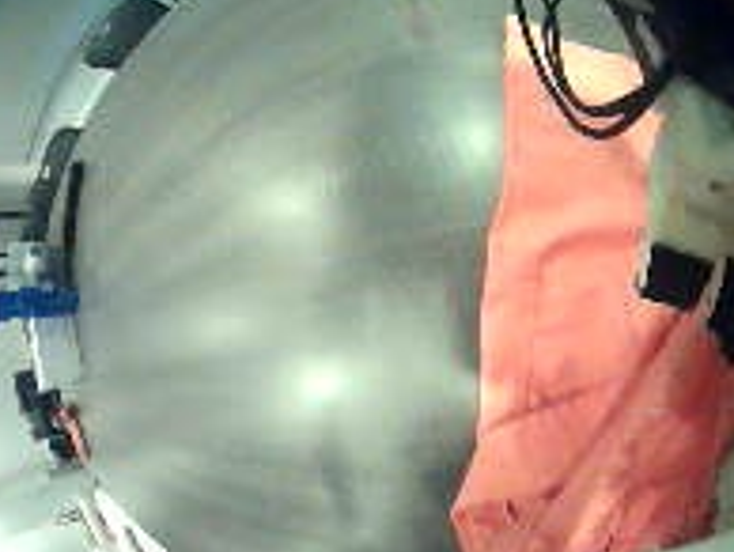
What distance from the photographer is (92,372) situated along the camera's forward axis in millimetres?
409

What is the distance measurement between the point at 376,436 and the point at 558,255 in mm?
159

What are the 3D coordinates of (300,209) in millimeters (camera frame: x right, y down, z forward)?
(-49, -52, 218)

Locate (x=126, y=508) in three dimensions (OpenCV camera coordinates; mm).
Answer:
(-576, 511, 361)

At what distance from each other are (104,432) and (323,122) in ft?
2.354

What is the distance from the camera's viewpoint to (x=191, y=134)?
295 millimetres

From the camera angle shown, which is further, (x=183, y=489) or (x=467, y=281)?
(x=183, y=489)

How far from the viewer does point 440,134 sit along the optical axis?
7.23 inches

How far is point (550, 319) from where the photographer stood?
136 millimetres

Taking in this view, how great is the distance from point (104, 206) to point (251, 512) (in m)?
0.580

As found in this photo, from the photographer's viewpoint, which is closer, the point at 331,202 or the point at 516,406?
the point at 516,406

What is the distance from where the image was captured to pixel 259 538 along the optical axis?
202 millimetres

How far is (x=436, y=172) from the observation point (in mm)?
182

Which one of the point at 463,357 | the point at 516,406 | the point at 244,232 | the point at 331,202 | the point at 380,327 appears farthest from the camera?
the point at 244,232

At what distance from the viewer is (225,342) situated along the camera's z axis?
23.8 cm

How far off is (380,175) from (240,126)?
164 mm

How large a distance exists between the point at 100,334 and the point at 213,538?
0.423 meters

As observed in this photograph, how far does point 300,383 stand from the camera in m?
0.202

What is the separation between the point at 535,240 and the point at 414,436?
13.8 centimetres

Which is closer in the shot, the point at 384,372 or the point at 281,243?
the point at 384,372

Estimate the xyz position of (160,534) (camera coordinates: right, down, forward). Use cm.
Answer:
(-39.8, 47.0, 29.4)

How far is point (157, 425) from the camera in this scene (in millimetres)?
287

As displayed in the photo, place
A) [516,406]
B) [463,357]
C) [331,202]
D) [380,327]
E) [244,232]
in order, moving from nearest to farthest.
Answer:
[516,406]
[463,357]
[380,327]
[331,202]
[244,232]
